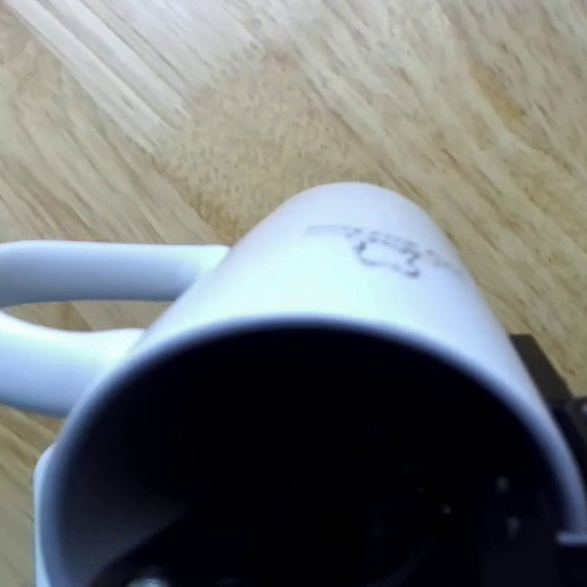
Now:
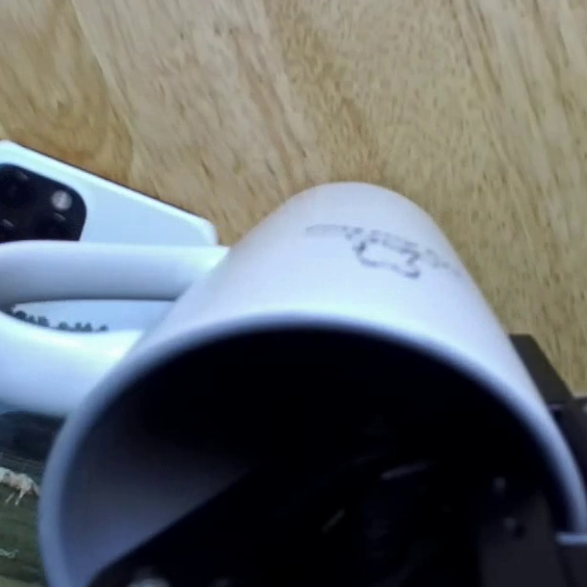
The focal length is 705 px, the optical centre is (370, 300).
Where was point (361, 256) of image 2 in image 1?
moved
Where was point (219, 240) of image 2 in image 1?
hidden
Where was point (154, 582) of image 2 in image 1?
on the gripper
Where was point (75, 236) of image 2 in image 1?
hidden
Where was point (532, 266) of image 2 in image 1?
hidden
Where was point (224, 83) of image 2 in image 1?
hidden
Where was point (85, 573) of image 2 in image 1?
on the gripper
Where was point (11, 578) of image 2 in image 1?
out of view
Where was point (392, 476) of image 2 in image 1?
on the gripper
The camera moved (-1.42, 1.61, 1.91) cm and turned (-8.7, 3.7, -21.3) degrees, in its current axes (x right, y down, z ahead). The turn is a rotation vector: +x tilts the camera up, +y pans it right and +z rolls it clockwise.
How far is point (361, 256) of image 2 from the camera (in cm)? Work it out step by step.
In image 1: it moved, so can't triangulate
Estimated depth ≈ 12.1 cm
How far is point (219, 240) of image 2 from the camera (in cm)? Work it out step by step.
In image 1: hidden, so can't triangulate
Estimated depth ≈ 22.4 cm
